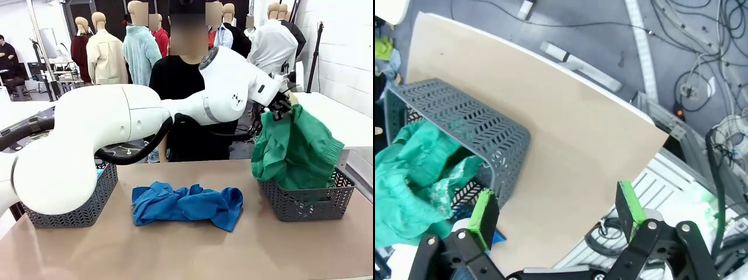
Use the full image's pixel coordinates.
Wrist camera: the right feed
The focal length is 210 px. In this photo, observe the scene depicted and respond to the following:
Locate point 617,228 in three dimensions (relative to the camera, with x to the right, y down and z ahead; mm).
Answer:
(159, 237, 559)

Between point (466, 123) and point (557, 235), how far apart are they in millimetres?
326

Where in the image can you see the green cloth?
(410, 181)

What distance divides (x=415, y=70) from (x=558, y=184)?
1.449 ft

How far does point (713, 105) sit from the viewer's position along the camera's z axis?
94.2cm

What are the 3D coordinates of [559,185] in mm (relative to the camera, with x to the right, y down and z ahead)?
(-3, 76, 400)

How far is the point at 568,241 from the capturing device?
46.6 cm

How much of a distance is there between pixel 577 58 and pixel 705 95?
746 mm

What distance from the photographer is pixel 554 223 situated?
45.4 centimetres

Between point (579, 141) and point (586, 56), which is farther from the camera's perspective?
point (586, 56)

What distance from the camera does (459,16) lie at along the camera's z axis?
1253 mm

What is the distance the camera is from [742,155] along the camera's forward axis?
95.3 cm

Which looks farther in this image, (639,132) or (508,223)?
(508,223)

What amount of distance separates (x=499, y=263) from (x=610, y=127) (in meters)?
0.64

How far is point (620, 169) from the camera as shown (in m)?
0.34

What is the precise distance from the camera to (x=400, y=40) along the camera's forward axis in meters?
1.55

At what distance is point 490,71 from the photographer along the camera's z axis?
13.75 inches

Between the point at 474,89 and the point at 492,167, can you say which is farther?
the point at 474,89

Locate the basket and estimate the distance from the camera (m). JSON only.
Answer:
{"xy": [463, 122], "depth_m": 0.307}
